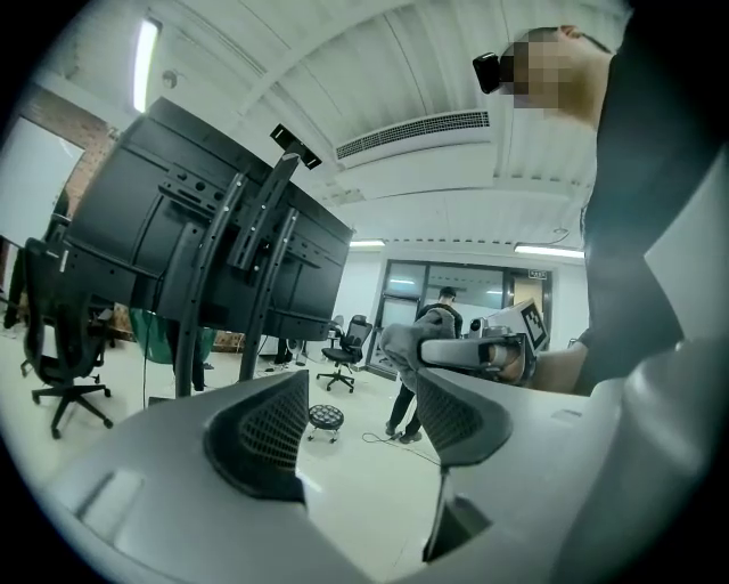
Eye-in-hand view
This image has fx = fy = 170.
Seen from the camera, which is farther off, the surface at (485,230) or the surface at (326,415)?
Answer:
surface at (485,230)
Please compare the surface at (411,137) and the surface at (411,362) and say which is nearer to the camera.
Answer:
surface at (411,362)
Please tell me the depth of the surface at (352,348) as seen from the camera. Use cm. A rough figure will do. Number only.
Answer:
259
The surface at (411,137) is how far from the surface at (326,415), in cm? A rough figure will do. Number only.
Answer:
250
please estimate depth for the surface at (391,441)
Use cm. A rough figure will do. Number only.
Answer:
138
